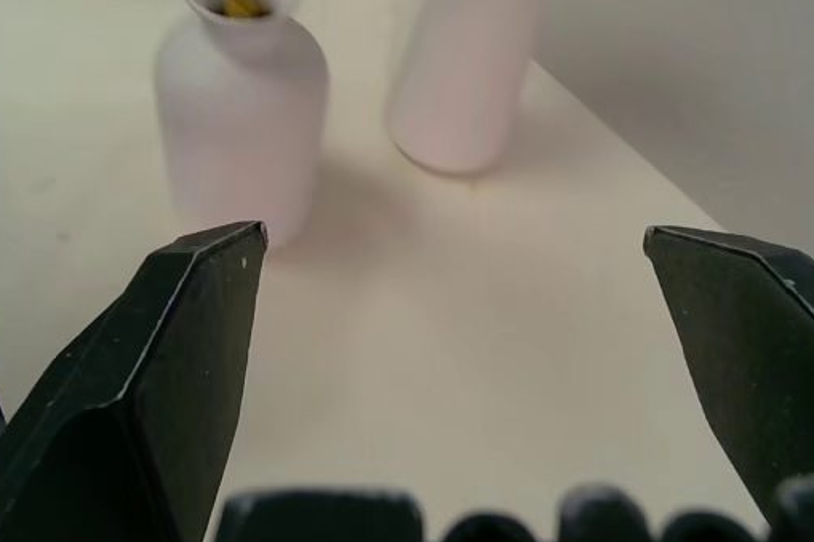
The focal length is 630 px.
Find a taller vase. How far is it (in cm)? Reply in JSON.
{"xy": [242, 83], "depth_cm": 25.8}
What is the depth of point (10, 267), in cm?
31.0
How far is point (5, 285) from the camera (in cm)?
30.4
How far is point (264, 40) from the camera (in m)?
0.252
